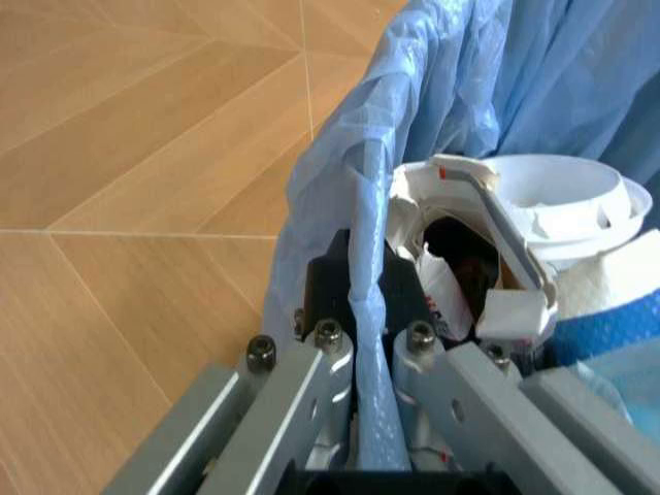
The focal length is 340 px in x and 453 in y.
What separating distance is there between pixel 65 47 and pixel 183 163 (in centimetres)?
33.1

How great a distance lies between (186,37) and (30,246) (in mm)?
458

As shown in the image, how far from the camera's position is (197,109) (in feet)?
2.14

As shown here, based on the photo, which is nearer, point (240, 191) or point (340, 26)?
point (240, 191)

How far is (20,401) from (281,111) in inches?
21.03

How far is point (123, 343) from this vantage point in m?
0.44

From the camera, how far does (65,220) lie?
0.50 metres

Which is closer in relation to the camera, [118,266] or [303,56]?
[118,266]

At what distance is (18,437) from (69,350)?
82 mm

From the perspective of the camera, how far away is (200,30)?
2.515ft

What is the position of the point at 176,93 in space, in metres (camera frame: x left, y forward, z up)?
(0.300, 0.662, 0.233)

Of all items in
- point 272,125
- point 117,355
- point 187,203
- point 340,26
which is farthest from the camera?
point 340,26

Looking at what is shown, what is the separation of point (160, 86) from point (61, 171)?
8.63 inches

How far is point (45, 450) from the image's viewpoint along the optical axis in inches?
14.73

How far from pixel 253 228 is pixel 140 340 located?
0.21 meters

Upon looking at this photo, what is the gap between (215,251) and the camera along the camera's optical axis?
0.53 m

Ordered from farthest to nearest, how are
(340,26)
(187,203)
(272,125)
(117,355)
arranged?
(340,26)
(272,125)
(187,203)
(117,355)

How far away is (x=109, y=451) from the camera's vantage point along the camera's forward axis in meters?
0.39

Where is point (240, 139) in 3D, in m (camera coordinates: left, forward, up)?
(0.166, 0.640, 0.158)

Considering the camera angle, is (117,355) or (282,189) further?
(282,189)

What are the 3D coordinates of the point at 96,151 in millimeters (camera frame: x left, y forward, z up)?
(394, 565, 126)

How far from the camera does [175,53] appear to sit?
2.348 ft

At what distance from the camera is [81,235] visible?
49.4 cm
